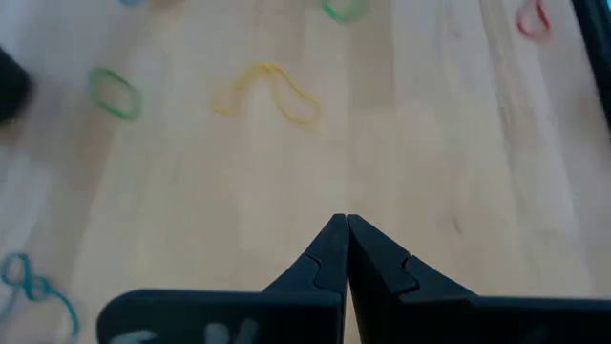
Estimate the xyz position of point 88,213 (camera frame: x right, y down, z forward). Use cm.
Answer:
(-20.2, 3.5, 28.1)

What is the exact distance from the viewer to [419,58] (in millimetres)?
311

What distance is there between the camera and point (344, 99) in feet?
0.989

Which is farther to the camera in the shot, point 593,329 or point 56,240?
point 56,240

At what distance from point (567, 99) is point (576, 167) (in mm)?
68

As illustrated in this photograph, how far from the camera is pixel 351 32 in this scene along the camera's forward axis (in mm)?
327

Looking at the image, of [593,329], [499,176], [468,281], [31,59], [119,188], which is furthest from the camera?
[31,59]

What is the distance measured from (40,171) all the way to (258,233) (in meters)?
0.227

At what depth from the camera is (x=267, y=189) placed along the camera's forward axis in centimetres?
27.7

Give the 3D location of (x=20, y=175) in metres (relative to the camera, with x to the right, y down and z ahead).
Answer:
(-0.280, 0.000, 0.298)

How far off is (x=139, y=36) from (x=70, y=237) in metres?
0.224

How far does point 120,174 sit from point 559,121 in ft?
1.349

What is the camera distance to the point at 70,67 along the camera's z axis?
0.337m

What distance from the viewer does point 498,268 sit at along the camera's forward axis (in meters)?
0.243

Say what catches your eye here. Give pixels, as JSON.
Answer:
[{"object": "yellow band", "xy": [267, 68]}]

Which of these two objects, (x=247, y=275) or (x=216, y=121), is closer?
(x=247, y=275)

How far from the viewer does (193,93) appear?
316 mm

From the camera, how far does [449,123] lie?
28.6 cm
